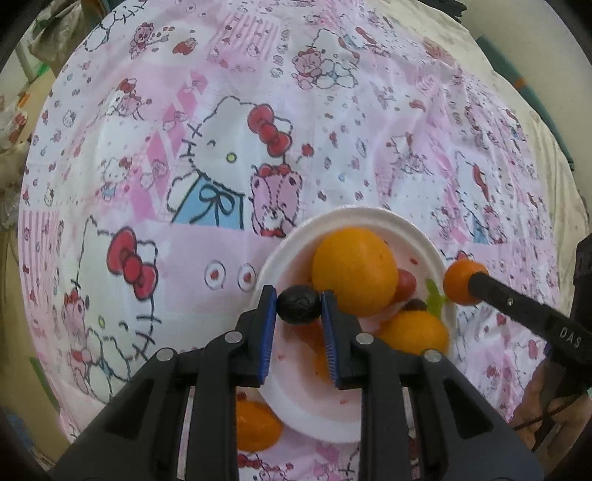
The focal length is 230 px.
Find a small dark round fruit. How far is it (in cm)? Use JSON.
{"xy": [299, 303], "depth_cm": 11.5}
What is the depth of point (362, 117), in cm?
21.8
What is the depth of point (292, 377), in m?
0.147
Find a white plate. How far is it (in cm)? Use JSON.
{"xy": [311, 406], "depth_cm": 13.8}
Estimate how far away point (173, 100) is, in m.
0.162
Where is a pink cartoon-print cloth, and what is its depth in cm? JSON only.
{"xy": [194, 131], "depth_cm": 16.6}
